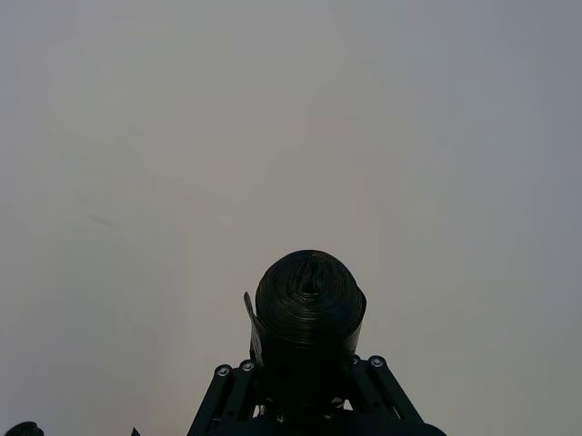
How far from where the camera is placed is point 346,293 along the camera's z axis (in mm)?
111

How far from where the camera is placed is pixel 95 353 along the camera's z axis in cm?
45.6

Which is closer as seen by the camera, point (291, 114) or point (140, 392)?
point (291, 114)

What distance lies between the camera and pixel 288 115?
385mm

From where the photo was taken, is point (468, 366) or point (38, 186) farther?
point (38, 186)

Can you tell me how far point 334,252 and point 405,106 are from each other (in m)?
0.162

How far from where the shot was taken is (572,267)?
0.317 meters

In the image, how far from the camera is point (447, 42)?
0.334m

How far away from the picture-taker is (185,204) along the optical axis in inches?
16.59

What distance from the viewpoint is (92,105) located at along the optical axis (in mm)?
454

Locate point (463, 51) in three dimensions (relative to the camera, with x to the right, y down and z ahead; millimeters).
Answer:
(162, -156, 331)

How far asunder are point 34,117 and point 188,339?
36.1cm

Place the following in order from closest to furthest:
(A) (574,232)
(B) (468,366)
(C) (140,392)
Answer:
(A) (574,232)
(B) (468,366)
(C) (140,392)

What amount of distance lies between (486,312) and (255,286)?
0.233m

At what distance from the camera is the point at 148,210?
0.435 meters

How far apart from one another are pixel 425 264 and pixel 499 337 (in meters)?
0.095

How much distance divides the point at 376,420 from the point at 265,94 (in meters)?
0.349

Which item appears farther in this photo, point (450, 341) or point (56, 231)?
point (56, 231)

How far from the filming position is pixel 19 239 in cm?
48.3

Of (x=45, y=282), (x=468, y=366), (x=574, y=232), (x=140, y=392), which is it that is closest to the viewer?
(x=574, y=232)

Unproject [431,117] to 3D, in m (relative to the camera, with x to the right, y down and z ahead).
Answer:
(0.137, -0.097, 0.343)

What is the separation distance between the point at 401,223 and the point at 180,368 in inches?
12.06

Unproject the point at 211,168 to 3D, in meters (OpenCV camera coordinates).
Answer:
(-0.089, -0.057, 0.412)
